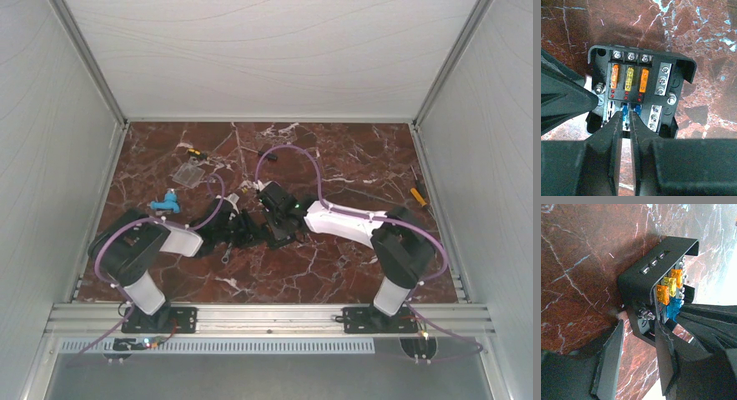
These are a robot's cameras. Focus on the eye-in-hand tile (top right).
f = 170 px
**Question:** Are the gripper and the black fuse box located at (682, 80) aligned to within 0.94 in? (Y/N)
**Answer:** N

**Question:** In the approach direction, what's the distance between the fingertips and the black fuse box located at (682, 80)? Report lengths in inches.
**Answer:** about 1.2 in

